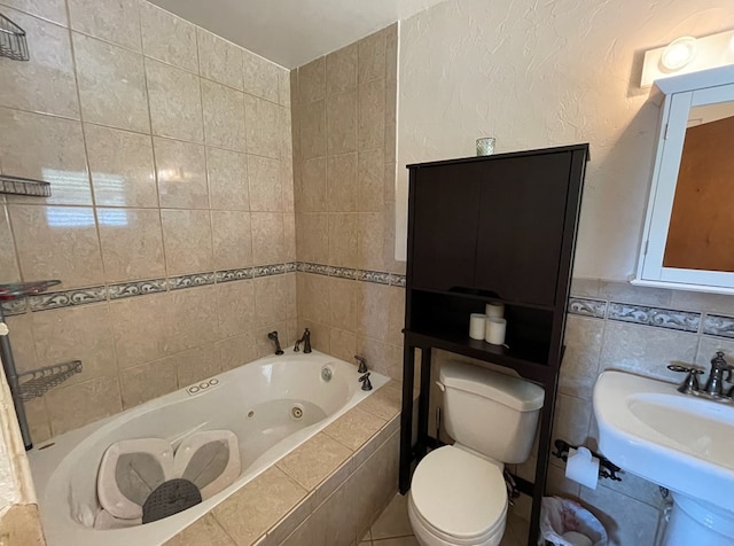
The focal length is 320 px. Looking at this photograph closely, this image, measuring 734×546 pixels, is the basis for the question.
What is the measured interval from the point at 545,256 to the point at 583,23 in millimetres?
844

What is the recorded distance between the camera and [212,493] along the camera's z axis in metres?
1.42

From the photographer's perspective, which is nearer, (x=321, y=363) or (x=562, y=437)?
(x=562, y=437)

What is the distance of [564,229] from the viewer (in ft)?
3.32

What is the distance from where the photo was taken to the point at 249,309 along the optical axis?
1.96 m

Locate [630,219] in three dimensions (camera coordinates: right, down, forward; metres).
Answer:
(0.92, -0.19, 1.10)

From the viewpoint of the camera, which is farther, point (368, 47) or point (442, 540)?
point (368, 47)

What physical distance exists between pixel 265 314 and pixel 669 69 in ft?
6.95

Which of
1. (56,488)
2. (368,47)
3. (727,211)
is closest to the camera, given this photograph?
(727,211)

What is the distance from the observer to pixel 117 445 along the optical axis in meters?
1.38

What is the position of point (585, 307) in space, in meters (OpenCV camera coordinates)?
(0.85, 0.14, 1.23)

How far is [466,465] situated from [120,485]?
143cm

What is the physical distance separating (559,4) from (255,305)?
201 cm

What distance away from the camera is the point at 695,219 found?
0.97 m

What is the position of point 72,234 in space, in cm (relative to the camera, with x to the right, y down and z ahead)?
(-119, -16, 128)

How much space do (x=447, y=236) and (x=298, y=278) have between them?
1.25 meters

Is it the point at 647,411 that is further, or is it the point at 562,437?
the point at 562,437

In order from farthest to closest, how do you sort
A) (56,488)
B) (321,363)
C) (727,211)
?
(321,363) > (56,488) > (727,211)

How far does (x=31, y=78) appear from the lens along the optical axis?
1.16 meters

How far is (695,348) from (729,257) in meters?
0.32

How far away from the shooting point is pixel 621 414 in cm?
96

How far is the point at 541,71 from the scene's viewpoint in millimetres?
1211

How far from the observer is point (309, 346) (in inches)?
84.2
